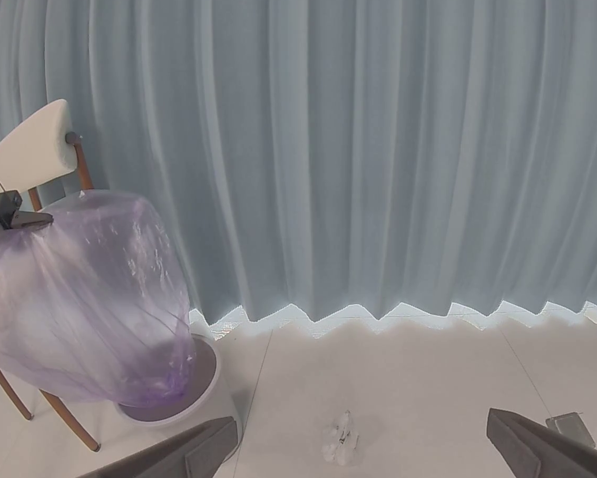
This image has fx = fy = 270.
| the spot at (517,119) distance from viewpoint | 51.8 centimeters. |
| nearer item, the spot at (198,215) vs the spot at (241,307) | The spot at (198,215). |
| larger camera distance the spot at (426,195) or the spot at (383,454) | The spot at (426,195). |
| distance the spot at (517,119) to the spot at (198,215) | 89.6 centimeters. |
| the spot at (406,110) observed depth | 59.3 centimeters. |
| the spot at (303,140) observed depth | 64.5 centimeters. |
| distance from the spot at (383,454) to the spot at (426,195) | 65.1 centimeters. |
